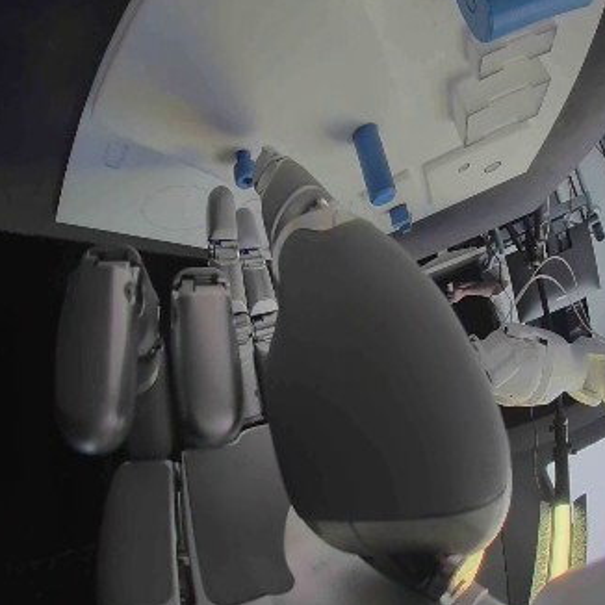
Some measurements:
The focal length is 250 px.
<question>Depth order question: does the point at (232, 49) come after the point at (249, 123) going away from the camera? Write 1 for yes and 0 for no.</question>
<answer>0</answer>
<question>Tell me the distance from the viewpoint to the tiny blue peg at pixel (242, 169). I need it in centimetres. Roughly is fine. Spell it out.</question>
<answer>twelve centimetres</answer>
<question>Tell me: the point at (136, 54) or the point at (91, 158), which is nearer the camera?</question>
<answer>the point at (136, 54)</answer>
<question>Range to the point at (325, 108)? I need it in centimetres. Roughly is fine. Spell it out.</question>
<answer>twelve centimetres</answer>
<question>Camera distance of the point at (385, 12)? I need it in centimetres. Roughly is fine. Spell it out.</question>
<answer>eight centimetres</answer>
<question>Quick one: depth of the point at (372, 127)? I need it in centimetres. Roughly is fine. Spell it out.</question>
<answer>thirteen centimetres</answer>
